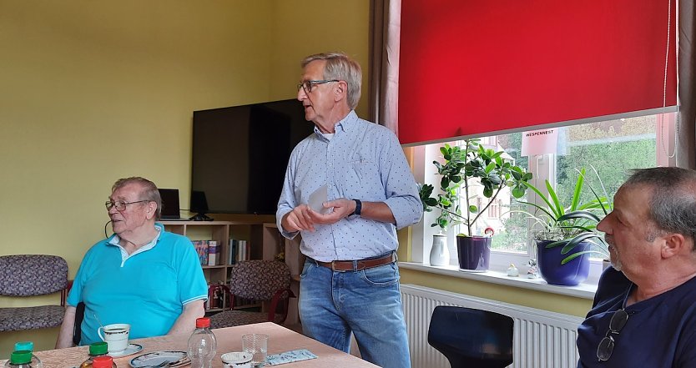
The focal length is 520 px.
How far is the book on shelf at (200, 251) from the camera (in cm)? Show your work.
Endpoints: (202, 240), (202, 265)
Physical span ≈ 20.5 cm
Apparent span = 265 − 240 = 25 px
Depth = focal length × physical span ÷ apparent span = 520 × 20.5 ÷ 25 = 426.4 cm
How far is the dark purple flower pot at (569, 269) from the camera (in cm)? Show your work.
Endpoints: (537, 263), (589, 263)
Physical span ≈ 23.8 cm
Apparent span = 589 − 537 = 52 px
Depth = focal length × physical span ÷ apparent span = 520 × 23.8 ÷ 52 = 238.0 cm
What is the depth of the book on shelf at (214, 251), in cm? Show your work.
Endpoints: (214, 240), (213, 266)
Physical span ≈ 20.8 cm
Apparent span = √((214 − 213)² + (266 − 240)²) = 26 px
Depth = focal length × physical span ÷ apparent span = 520 × 20.8 ÷ 26 = 416.0 cm
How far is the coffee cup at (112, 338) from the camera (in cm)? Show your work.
Endpoints: (97, 331), (129, 331)
Physical span ≈ 9.5 cm
Apparent span = 129 − 97 = 32 px
Depth = focal length × physical span ÷ apparent span = 520 × 9.5 ÷ 32 = 154.4 cm
